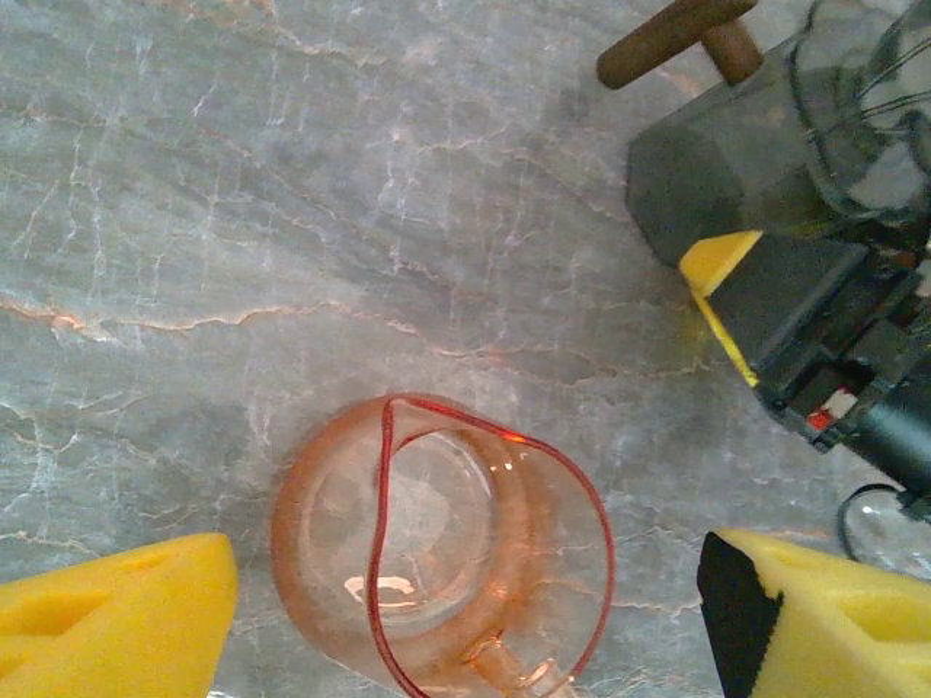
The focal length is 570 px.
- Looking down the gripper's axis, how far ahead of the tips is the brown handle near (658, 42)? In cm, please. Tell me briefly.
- 21.6 cm forward.
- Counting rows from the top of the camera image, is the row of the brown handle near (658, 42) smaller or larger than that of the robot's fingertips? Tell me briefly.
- The row number is smaller for the brown handle near (658, 42).
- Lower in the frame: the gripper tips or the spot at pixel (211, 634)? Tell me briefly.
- In the frame, the spot at pixel (211, 634) appears lower than the gripper tips.
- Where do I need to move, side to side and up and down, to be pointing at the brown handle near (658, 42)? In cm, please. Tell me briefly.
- 8.4 cm to the right and 8.5 cm up should do it.
